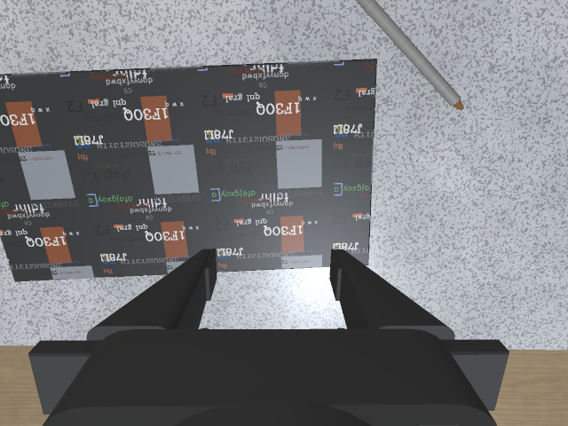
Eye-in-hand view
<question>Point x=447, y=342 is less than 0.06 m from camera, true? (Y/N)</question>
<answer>N</answer>
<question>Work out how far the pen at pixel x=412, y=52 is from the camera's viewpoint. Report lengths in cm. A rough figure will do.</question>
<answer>The depth is 23 cm.</answer>
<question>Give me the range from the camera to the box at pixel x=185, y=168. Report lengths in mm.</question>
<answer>Approximately 194 mm.</answer>
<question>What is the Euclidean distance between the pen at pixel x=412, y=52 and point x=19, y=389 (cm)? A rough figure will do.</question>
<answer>It comes to 135 cm.</answer>
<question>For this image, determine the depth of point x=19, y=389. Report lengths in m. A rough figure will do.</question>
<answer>It's roughly 1.08 m from the lens.</answer>
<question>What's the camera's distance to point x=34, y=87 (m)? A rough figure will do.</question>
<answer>I'd estimate 0.18 m.</answer>
